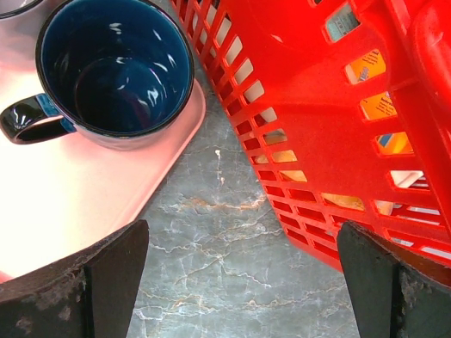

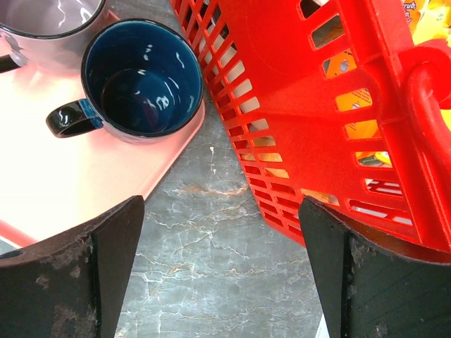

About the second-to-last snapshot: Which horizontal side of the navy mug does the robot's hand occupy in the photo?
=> Right.
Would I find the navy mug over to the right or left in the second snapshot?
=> Left.
